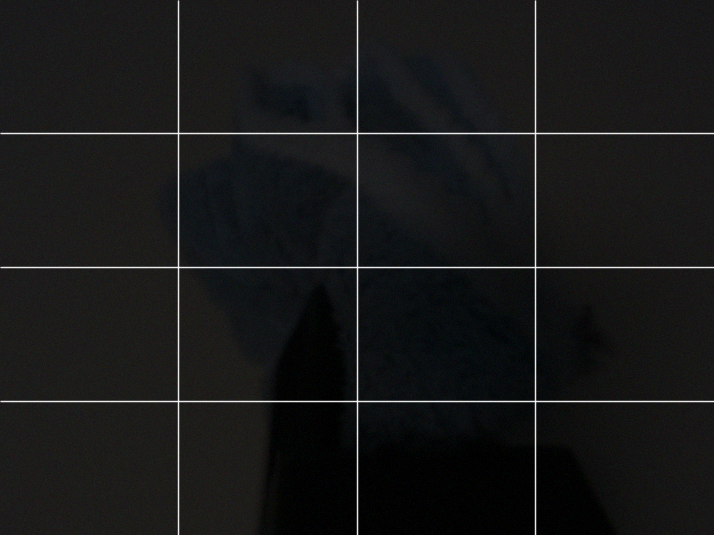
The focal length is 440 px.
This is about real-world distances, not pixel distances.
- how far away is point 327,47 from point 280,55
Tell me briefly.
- Roughly 3 centimetres in a straight line.
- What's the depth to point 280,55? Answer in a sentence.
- Point 280,55 sits about 26 centimetres away.
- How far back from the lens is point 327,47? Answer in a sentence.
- The camera is 26 centimetres from point 327,47.
